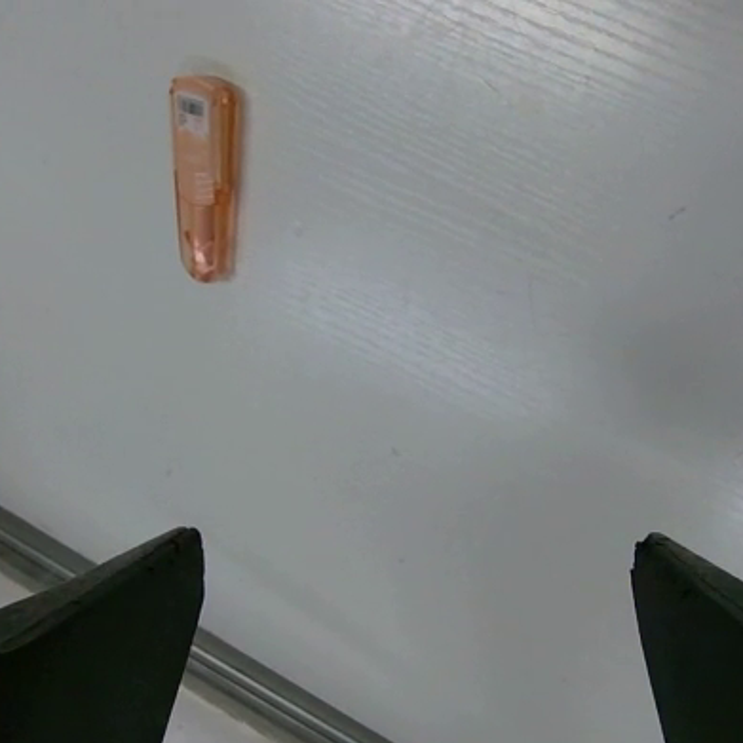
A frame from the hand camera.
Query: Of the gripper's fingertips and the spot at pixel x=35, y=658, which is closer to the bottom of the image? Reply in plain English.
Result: The spot at pixel x=35, y=658 is nearer the bottom of the image than the gripper's fingertips.
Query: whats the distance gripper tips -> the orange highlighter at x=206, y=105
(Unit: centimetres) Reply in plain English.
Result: 22.9 centimetres, roughly.
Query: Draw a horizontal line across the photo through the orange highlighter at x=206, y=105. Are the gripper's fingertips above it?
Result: No.
